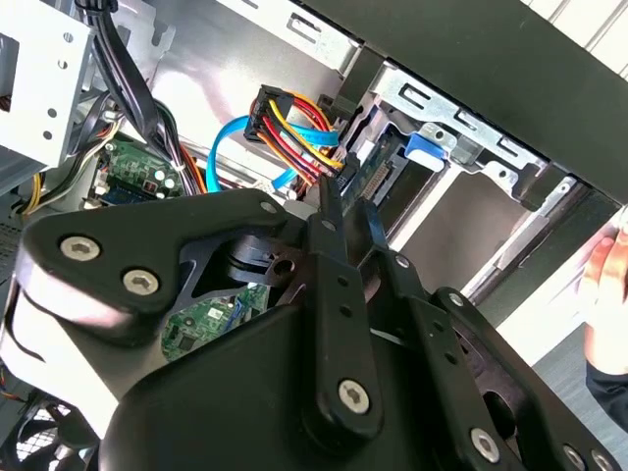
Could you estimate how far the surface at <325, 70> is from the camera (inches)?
11.8 inches.

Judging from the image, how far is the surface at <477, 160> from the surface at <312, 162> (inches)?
2.9 inches.

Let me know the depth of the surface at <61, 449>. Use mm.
322 millimetres.

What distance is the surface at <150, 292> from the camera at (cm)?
6.8 centimetres.

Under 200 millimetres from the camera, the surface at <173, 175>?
Nope.

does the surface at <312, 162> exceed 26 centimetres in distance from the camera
Nope.

